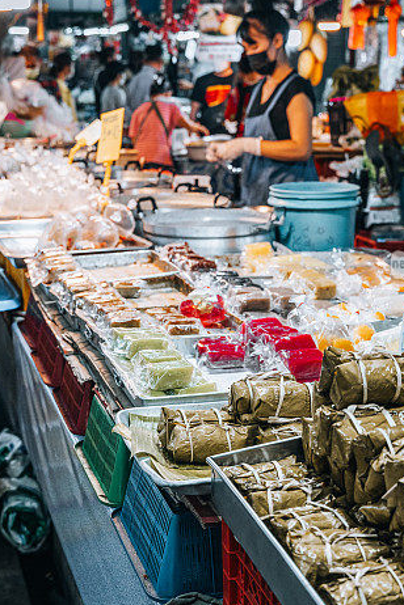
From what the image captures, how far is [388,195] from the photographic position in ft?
21.7

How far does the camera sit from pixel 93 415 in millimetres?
2523

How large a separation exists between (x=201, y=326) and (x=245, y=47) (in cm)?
315

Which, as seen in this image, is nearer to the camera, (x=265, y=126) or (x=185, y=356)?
(x=185, y=356)

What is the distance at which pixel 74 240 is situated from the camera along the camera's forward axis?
441 centimetres

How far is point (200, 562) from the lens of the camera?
74.3 inches

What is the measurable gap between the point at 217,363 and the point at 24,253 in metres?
2.10

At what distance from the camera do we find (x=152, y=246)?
4275mm

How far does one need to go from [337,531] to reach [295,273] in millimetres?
1876

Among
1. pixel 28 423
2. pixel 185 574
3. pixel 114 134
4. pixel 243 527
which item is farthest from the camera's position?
pixel 114 134

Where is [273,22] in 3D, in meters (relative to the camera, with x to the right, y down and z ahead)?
(0.43, -1.69, 5.48)

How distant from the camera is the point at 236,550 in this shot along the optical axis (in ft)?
5.50

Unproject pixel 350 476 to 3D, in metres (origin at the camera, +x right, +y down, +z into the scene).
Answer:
(0.25, 0.30, 1.57)

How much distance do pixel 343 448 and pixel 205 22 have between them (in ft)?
42.8

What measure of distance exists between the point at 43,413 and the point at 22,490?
86 cm

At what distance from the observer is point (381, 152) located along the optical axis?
644 centimetres

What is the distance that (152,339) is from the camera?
2607mm

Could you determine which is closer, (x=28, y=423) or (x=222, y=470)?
(x=222, y=470)

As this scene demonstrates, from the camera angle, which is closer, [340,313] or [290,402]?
[290,402]

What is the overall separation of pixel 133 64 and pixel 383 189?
662 centimetres

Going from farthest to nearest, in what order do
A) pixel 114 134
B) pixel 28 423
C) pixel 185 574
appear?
pixel 114 134, pixel 28 423, pixel 185 574

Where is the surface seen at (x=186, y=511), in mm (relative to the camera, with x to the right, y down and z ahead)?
(-29, 412, 1837)

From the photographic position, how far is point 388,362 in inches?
66.7
